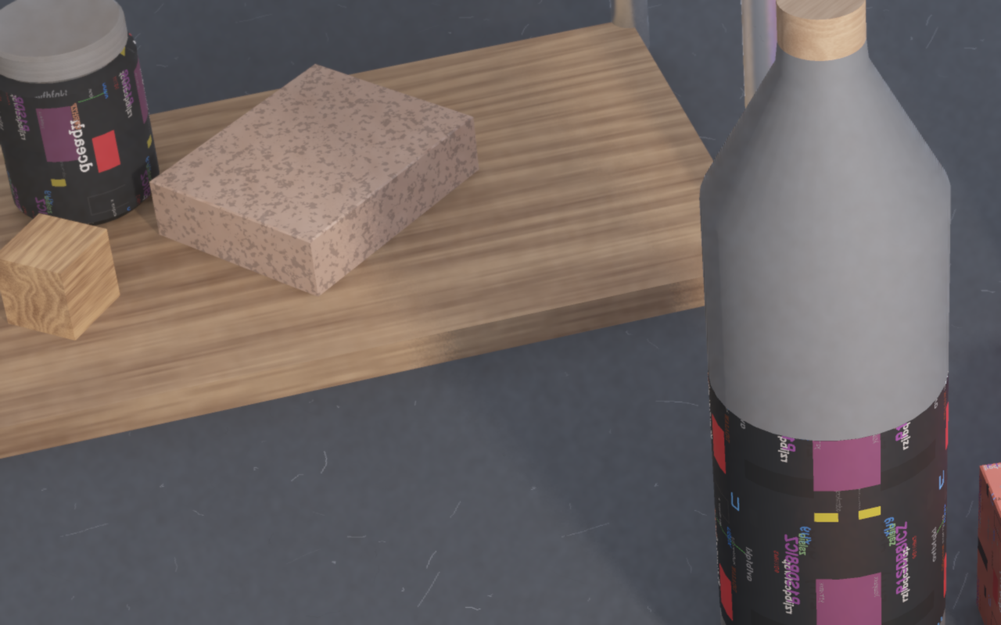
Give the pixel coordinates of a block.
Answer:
(57, 276)

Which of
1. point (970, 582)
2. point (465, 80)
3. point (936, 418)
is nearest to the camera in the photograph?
point (936, 418)

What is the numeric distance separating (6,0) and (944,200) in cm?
80.7

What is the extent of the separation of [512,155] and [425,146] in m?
0.064

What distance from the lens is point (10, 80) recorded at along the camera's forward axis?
1.345 m

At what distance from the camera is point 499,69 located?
1480 mm

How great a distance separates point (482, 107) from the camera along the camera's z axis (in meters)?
1.450

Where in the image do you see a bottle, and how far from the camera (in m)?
(827, 341), 0.962 m

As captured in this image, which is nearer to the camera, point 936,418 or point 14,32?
point 936,418

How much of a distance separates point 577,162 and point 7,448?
0.325m

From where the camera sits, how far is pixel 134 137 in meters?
1.374

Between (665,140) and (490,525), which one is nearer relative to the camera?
(490,525)

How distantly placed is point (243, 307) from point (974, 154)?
0.380 m

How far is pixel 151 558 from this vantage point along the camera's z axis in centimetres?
120.7

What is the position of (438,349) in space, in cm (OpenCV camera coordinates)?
(-2.9, 1.7, 129.8)

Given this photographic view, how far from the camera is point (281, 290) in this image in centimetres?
133.2

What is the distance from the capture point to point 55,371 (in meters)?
1.294

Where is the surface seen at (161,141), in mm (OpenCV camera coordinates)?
(-177, -90, 1450)

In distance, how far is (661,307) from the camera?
1316 millimetres
